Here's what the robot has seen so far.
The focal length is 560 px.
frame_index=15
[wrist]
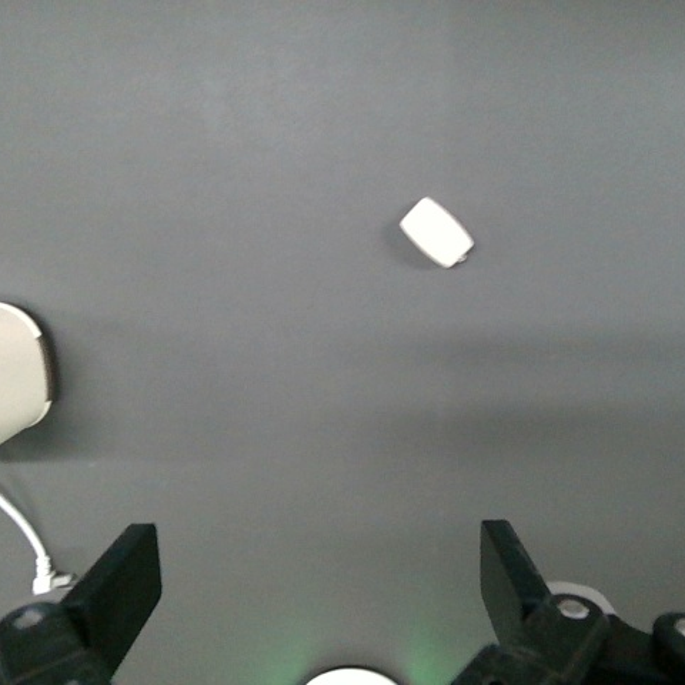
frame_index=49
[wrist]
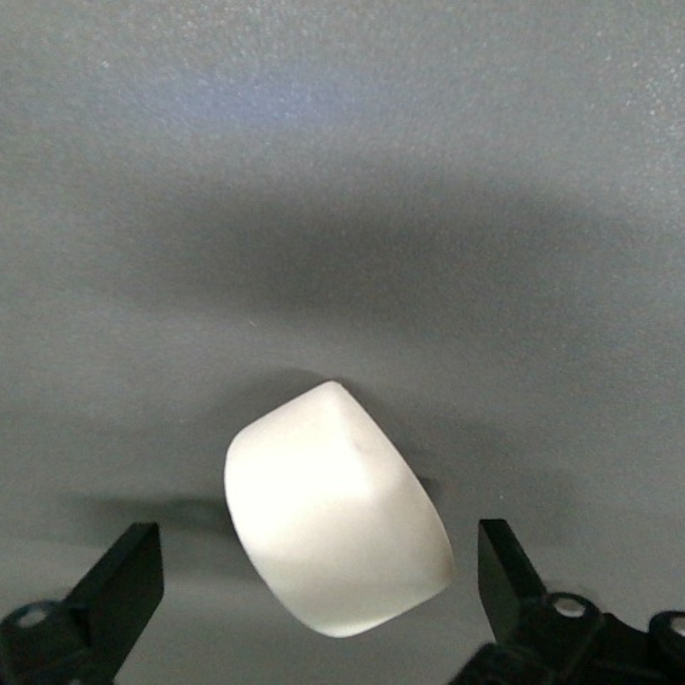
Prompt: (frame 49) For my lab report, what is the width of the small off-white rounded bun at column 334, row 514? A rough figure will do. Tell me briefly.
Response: 4 cm

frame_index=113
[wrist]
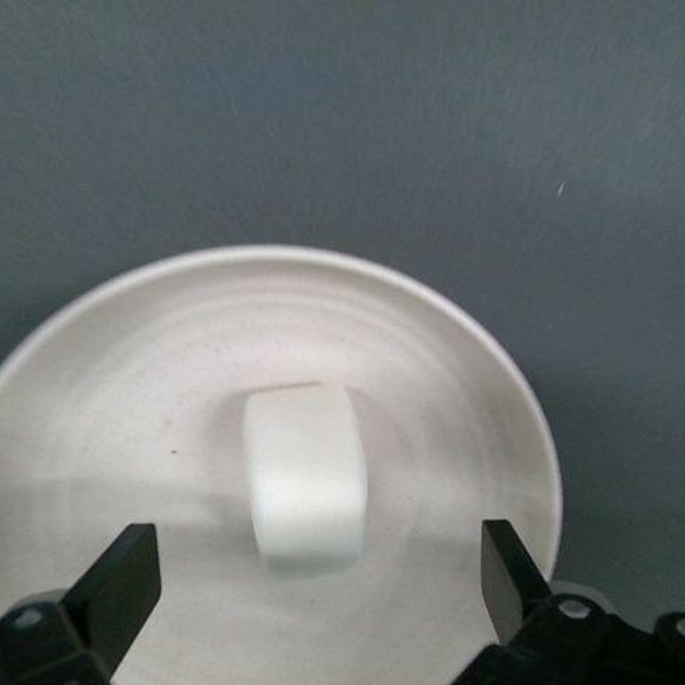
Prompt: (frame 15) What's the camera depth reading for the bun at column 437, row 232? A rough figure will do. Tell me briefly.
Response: That's 49 cm.

